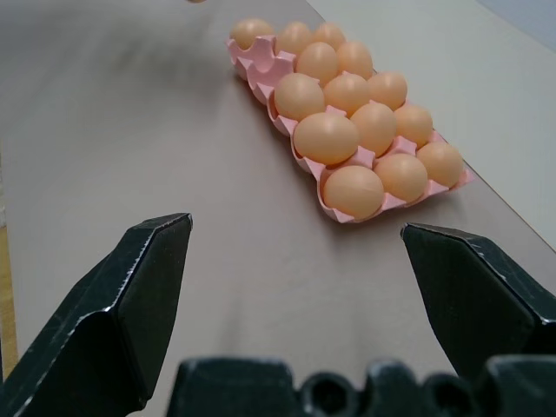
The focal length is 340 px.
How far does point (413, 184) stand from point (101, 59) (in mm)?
317

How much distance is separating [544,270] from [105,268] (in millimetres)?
314

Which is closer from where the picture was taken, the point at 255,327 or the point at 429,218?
the point at 255,327

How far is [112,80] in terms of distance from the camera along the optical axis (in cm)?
32.0

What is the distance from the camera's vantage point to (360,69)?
1.113ft

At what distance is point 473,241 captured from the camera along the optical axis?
0.239ft

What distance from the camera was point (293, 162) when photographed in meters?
0.298

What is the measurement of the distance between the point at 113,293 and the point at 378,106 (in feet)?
0.889

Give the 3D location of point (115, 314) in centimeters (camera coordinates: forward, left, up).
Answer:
(5.6, 2.6, -1.8)

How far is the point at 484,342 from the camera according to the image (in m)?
0.067

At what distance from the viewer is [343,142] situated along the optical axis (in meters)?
0.250

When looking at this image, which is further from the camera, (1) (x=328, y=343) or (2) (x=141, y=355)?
(1) (x=328, y=343)

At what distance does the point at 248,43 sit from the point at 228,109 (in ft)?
0.267

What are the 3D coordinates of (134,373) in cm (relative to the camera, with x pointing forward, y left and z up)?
(6.3, 2.6, -3.1)

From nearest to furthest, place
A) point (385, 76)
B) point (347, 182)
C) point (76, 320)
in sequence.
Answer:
1. point (76, 320)
2. point (347, 182)
3. point (385, 76)

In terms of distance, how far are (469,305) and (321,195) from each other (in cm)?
17.7

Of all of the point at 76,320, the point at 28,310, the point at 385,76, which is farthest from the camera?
the point at 385,76

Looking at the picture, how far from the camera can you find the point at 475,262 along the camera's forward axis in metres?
0.069

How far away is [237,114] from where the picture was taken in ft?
1.070

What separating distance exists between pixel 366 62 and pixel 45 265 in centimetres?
32.5

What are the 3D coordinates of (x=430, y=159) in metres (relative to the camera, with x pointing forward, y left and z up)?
(0.268, -0.123, 0.038)

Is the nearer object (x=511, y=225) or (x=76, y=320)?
(x=76, y=320)

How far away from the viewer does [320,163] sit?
0.253 meters
